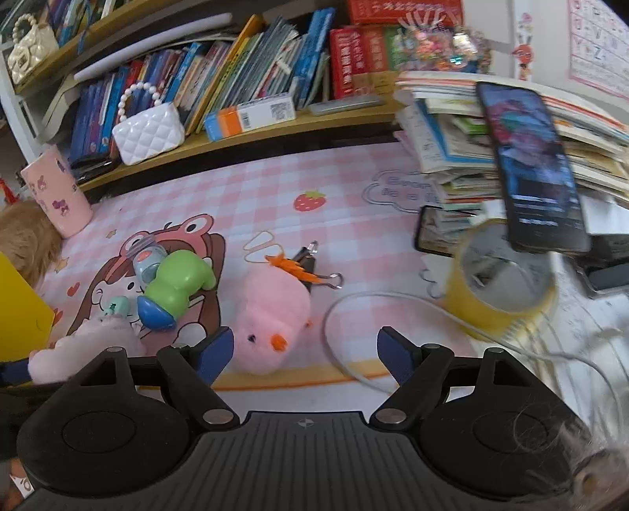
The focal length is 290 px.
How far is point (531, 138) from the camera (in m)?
0.166
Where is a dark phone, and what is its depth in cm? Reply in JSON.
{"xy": [531, 165], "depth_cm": 16.2}
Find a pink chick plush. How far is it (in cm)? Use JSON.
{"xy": [271, 315], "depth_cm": 17.7}
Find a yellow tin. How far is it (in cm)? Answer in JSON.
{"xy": [499, 291], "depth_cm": 19.8}
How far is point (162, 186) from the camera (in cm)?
44.8
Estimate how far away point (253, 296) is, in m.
0.181
